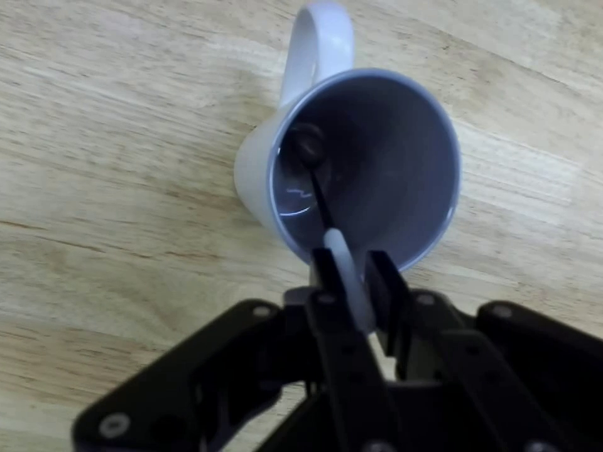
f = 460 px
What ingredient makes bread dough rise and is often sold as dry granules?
Yeast
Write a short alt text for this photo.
A black gripper holds a utensil inside a pale mug on a wooden surface.
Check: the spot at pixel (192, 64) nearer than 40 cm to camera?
Yes
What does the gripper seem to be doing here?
It seems to be putting a spoon into a mug, taking it out, or stirring with it.
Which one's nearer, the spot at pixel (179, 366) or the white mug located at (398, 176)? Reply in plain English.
The nearer one is the spot at pixel (179, 366).
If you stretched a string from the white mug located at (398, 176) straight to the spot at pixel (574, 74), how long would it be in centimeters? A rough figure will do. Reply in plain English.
Close to 22 cm.
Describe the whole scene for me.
The camera looks down on a light wooden surface with a pale mug on it. A black gripper reaches in from the bottom of the view and holds a utensil with a light handle, whose dark end is inside the mug.
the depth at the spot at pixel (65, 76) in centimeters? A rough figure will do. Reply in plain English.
Somewhere near 26 cm.
